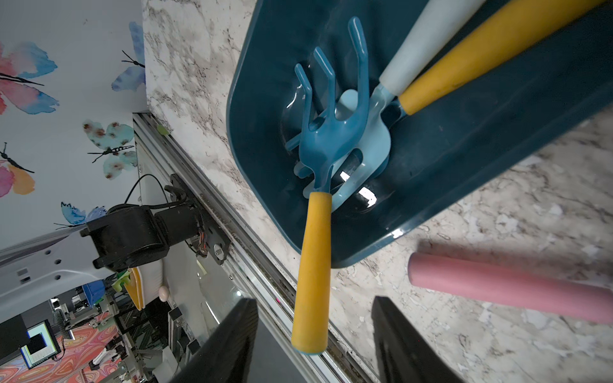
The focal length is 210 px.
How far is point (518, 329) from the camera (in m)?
0.156
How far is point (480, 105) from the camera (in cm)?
13.5
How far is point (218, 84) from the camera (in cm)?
29.5
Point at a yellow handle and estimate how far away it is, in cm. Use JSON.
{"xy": [309, 331], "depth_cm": 13.1}
